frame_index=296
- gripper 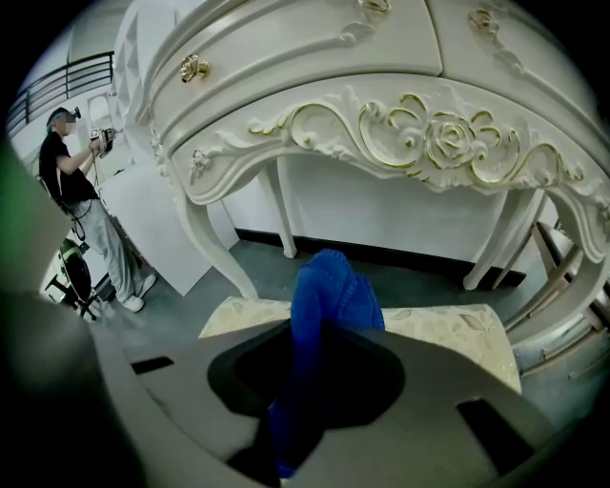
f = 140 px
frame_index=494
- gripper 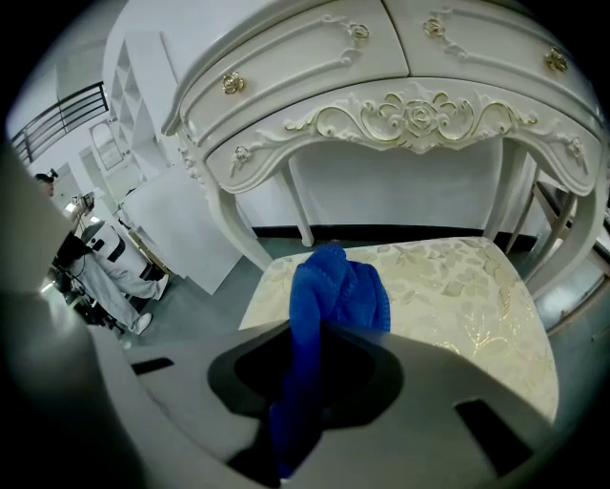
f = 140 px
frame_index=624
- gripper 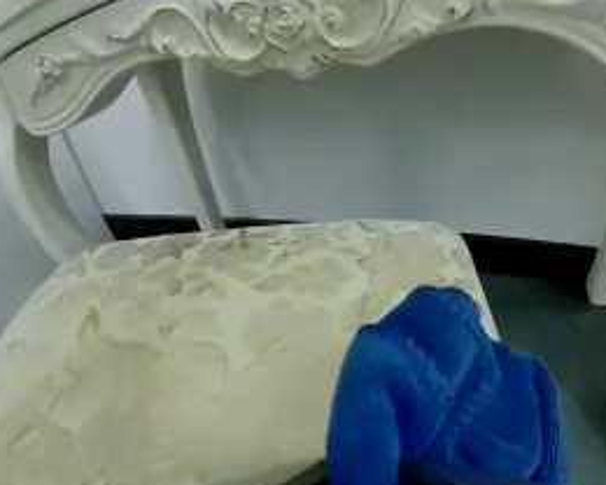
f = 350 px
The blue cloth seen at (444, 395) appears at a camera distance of 9.4 centimeters.
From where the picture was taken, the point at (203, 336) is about 17.7 centimeters away.
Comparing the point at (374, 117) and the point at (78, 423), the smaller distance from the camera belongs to the point at (78, 423).
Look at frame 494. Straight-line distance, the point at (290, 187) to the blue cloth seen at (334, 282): 61.9 centimeters.
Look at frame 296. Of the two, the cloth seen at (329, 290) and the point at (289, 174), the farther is the point at (289, 174).
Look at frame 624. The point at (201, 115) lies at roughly 83.1 centimeters from the camera.
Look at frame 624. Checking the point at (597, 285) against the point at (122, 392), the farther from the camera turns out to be the point at (597, 285).
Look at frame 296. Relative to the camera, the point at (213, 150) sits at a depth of 13.1 centimeters.
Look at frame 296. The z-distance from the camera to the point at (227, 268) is 41.4 centimeters.
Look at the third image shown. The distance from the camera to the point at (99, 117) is 95.8 centimeters.
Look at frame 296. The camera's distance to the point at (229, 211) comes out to 95.0 centimeters.
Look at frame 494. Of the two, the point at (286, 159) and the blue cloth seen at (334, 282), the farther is the point at (286, 159).
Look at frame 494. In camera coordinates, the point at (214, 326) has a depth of 70.3 centimeters.
